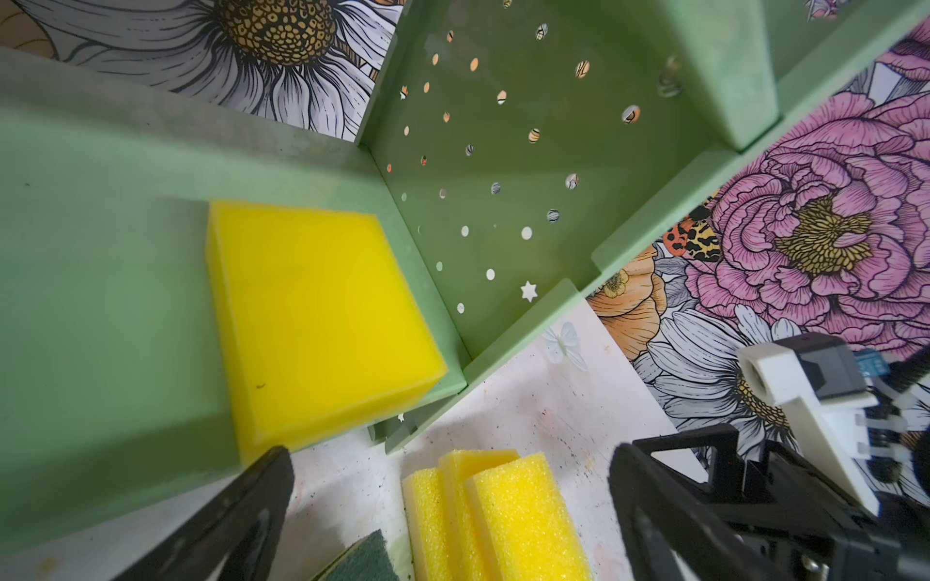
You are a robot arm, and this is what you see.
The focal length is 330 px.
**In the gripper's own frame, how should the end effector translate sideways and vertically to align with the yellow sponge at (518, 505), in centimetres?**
right 5 cm; down 14 cm

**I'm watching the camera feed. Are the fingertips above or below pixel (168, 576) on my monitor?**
above

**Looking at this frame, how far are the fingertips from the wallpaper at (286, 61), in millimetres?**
413 mm

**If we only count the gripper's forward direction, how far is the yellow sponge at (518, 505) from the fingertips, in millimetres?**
71 mm

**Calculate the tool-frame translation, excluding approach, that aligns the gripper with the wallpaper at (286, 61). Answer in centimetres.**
left 17 cm; up 13 cm

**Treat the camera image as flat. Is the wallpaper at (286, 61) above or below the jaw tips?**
above

